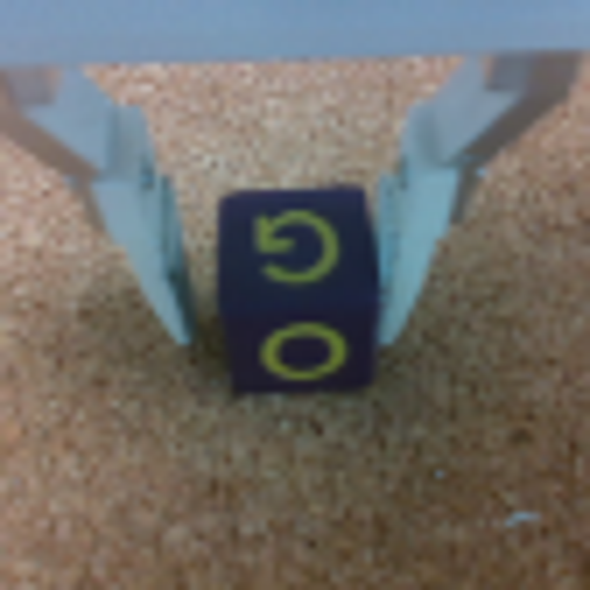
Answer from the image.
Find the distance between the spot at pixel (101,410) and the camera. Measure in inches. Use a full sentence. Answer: Along the camera's viewing axis, the spot at pixel (101,410) is 7.1 in out.
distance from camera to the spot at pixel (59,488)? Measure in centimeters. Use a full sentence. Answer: The depth of the spot at pixel (59,488) is 16.8 cm.
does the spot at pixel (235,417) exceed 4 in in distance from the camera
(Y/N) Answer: Y
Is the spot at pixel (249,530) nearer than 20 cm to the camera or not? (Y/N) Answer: Y
